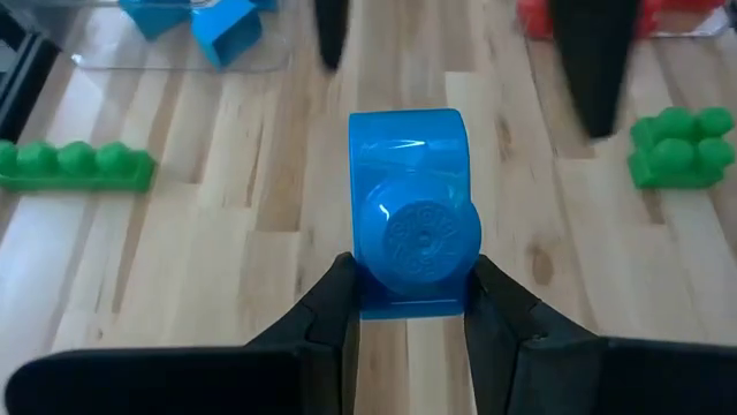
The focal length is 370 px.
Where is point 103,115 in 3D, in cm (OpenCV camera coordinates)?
(-26.0, -9.2, 35.9)

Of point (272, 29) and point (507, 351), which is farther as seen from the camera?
point (272, 29)

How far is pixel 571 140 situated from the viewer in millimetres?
344

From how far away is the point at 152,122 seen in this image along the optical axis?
35.6 centimetres

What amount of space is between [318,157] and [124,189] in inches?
6.78

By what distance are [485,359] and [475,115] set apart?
0.31 m

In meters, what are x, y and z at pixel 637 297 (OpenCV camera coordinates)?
(0.207, 0.068, 0.287)

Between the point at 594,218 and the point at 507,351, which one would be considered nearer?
the point at 507,351

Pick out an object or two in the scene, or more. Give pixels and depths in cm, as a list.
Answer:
- blue block [411,208]: 7.9 cm
- table [229,265]: 30.0 cm

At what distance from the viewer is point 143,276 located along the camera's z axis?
11.68 inches

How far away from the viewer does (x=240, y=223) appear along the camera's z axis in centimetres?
31.4

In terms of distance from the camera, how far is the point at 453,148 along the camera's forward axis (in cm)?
9.4

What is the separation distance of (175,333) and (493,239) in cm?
25.9

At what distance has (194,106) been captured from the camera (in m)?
0.36

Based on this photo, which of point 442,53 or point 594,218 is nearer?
point 594,218

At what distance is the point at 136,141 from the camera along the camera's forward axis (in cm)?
34.7

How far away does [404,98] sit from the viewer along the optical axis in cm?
36.5

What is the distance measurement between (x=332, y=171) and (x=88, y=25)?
0.33 metres
